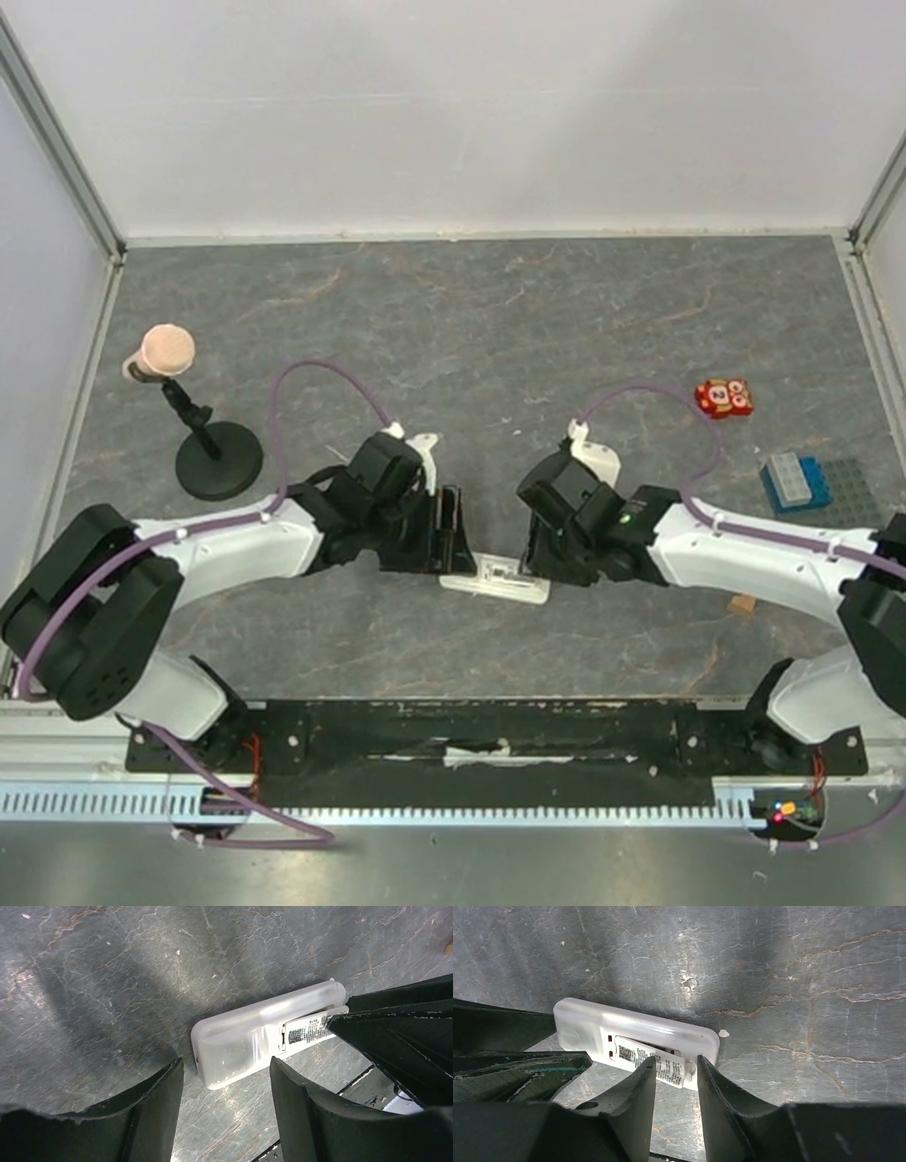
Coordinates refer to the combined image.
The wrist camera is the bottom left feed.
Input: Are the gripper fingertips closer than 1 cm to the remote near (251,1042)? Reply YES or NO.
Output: NO
